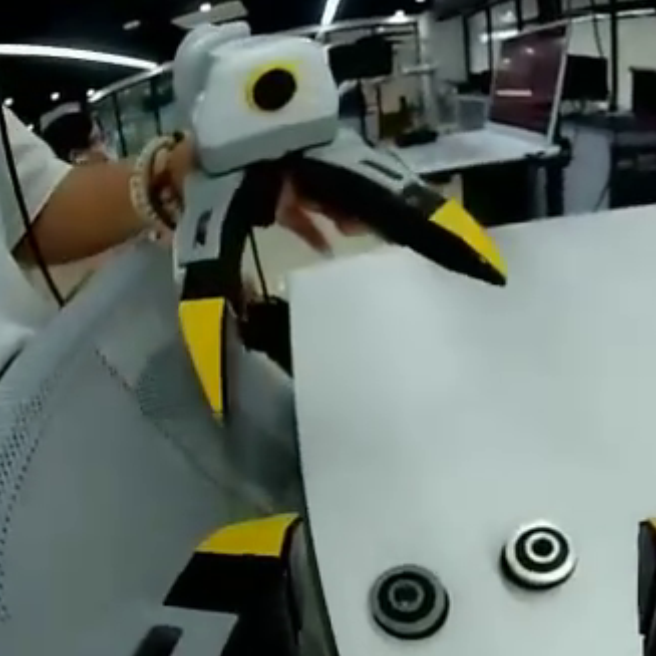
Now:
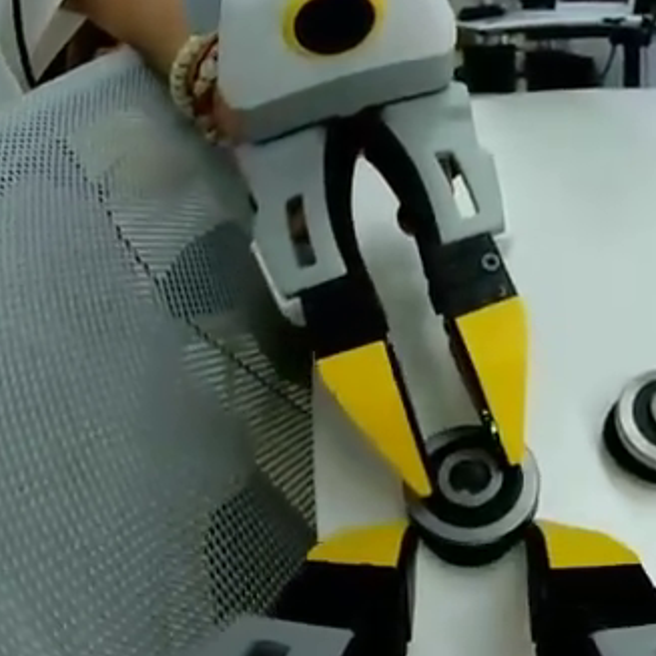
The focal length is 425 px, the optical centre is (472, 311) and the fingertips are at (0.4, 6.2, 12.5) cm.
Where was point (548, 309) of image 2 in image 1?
[457, 444]
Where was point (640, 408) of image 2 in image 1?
[519, 547]
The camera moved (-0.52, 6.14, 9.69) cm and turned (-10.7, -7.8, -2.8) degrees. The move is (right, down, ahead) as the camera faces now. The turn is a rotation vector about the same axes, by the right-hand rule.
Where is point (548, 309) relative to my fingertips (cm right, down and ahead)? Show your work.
In image 1: (457, 444)
Lens distortion: too large to triangulate
Depth by eye ≈ 20.1 cm
Right of the camera = (x − centre x) × depth / focal length = (548 − 472) × 20.1 / 425 = 3.6 cm
Down from the camera = (y − centre y) × depth / focal length = (309 − 311) × 20.1 / 425 = -0.1 cm
From the fingertips = (right, down, depth) − fingertips = (3.6, -0.1, 20.1) − (0.4, 6.2, 12.5) = (3.2, -6.3, 7.6) cm
Between the fingers? no
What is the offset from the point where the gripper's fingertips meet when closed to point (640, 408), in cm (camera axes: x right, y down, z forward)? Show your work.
In image 1: (519, 547)
Lens distortion: too large to triangulate
Depth by eye ≈ 13.4 cm
Right of the camera ≈ 5.7 cm
Down from the camera ≈ 3.3 cm
From the fingertips = (right, down, depth) − fingertips = (5.7, 3.3, 13.4) − (0.4, 6.2, 12.5) = (5.3, -2.9, 0.9) cm
Between the fingers? no
